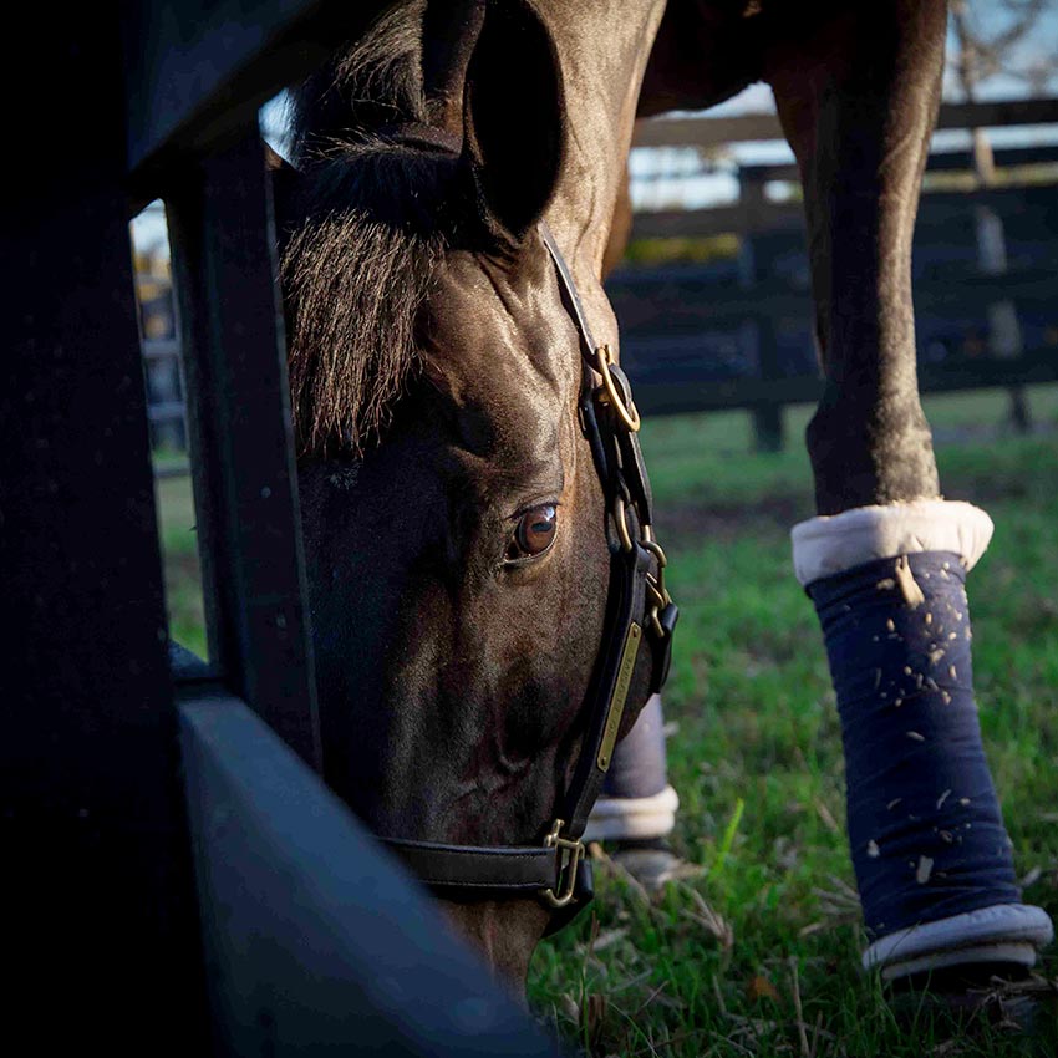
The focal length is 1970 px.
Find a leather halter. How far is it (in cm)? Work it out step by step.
Location: (613, 662)
Edges: (550, 233), (550, 930)
Apparent size = 930 − 233 = 697 px
Physical size ≈ 48.6 cm
Distance = focal length × physical size / apparent size = 1970 × 48.6 / 697 = 137.4 cm
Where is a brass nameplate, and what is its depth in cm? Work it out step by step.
Location: (620, 695)
Edges: (601, 771), (636, 624)
Apparent size = √((636 − 601)² + (771 − 624)²) = 151 px
Physical size ≈ 10.6 cm
Distance = focal length × physical size / apparent size = 1970 × 10.6 / 151 = 138.3 cm
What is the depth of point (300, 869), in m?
0.78
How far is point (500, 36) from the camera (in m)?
1.28
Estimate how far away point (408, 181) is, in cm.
130.8
